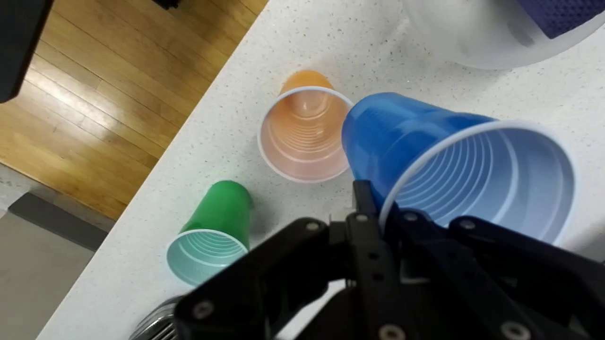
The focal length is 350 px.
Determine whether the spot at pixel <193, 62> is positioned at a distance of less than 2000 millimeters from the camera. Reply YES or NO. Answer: YES
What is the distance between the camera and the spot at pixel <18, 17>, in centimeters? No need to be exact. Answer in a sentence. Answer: The camera sees the spot at pixel <18, 17> at a depth of 36 centimeters.
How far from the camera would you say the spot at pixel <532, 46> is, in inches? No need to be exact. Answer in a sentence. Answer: The z-distance from the camera to the spot at pixel <532, 46> is 14 inches.
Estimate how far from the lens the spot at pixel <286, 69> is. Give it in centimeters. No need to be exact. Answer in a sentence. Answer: Along the camera's viewing axis, the spot at pixel <286, 69> is 38 centimeters out.
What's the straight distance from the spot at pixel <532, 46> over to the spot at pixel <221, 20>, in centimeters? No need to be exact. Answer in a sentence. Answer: Measured point to point, the spot at pixel <532, 46> and the spot at pixel <221, 20> are 97 centimeters apart.
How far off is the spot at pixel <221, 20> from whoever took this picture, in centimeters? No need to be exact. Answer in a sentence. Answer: The spot at pixel <221, 20> sits 110 centimeters from the camera.
